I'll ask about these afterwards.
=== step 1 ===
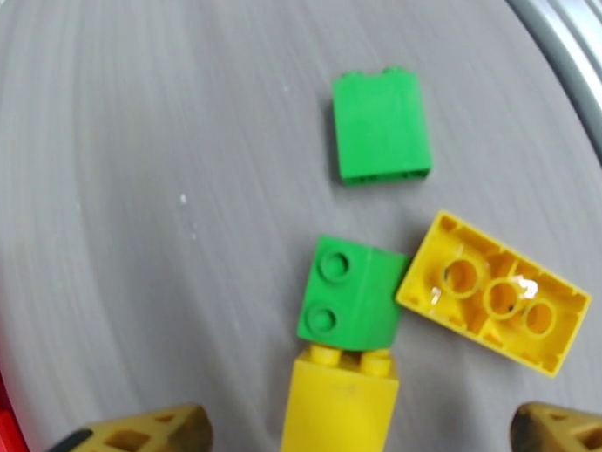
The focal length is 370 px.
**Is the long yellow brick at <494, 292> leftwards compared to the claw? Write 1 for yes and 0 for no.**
0

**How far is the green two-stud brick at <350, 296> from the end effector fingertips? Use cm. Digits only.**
3.9

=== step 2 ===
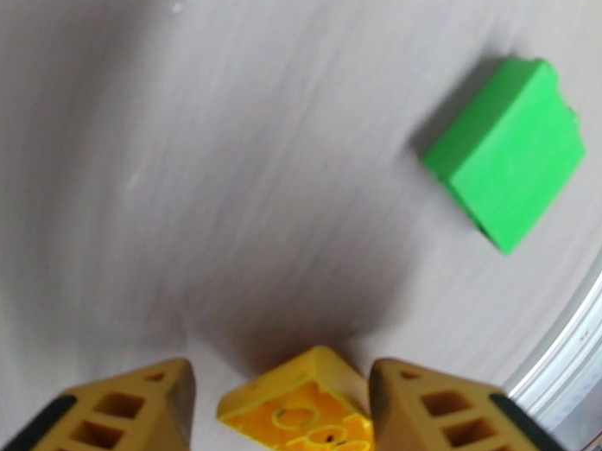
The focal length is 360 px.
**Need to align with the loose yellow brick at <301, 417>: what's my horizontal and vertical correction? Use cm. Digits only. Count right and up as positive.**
0.5, -1.0

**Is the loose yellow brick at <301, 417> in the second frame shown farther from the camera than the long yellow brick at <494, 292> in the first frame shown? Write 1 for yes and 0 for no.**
0

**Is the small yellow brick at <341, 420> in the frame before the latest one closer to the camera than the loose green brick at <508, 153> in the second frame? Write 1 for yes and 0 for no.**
0

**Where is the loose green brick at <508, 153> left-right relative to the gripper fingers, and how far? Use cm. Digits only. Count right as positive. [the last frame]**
4.8

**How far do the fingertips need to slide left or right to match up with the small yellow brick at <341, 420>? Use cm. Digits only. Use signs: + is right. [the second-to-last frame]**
-0.6

